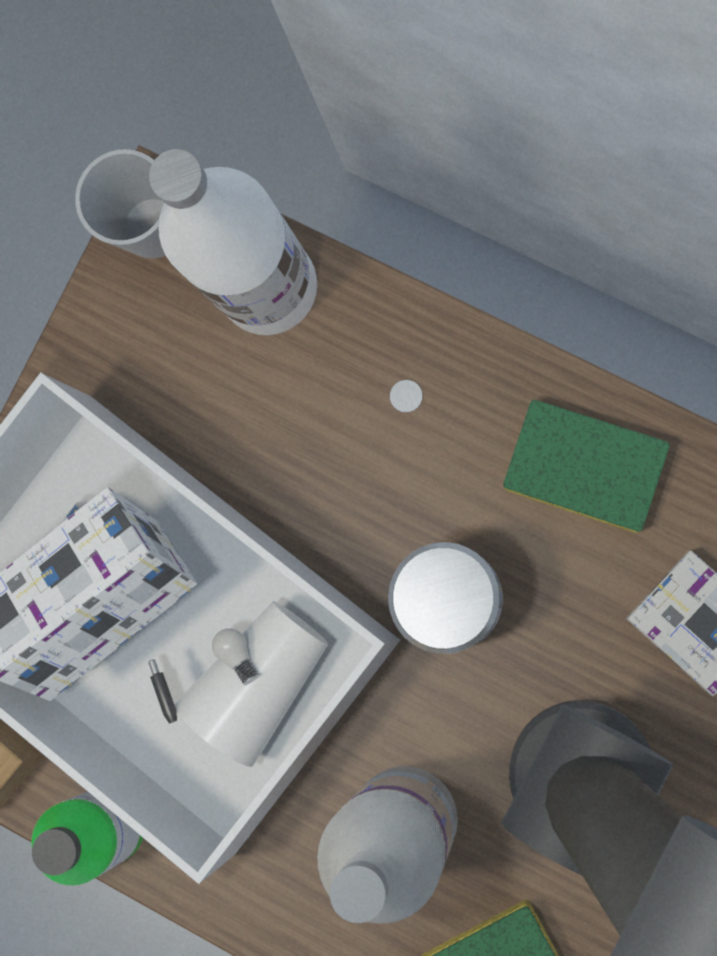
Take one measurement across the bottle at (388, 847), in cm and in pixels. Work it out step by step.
Real size ≈ 7.3 cm
Opposite edges: (345, 804), (433, 891)
Size in the image = √((433 - 345)² + (891 - 804)²) = 124 px
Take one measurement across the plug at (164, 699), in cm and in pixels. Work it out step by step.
Real size ≈ 4.6 cm
Opposite edges: (151, 660), (173, 722)
Size in the image = √((173 - 151)² + (722 - 660)²) = 66 px
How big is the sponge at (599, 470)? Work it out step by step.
Real size ≈ 10.4 cm
Opposite edges: (516, 443), (655, 488)
Size in the image = √((655 - 516)² + (488 - 443)²) = 146 px
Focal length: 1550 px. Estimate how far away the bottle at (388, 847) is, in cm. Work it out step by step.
Depth = focal length · real size / size in the image = 1550 · 7.3 / 124 = 91.2 cm
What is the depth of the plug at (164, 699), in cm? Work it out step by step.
Depth = focal length · real size / size in the image = 1550 · 4.6 / 66 = 108.0 cm
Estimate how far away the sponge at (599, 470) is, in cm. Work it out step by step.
Depth = focal length · real size / size in the image = 1550 · 10.4 / 146 = 110.4 cm
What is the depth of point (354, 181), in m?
1.867
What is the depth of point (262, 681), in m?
1.079
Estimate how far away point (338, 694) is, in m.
1.020
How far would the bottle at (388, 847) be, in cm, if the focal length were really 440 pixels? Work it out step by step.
Depth = focal length · real size / size in the image = 440 · 7.3 / 124 = 25.9 cm
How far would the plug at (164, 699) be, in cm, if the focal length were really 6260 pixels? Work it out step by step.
Depth = focal length · real size / size in the image = 6260 · 4.6 / 66 = 436.3 cm
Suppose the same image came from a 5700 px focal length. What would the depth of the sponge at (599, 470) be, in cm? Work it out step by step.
Depth = focal length · real size / size in the image = 5700 · 10.4 / 146 = 406.0 cm
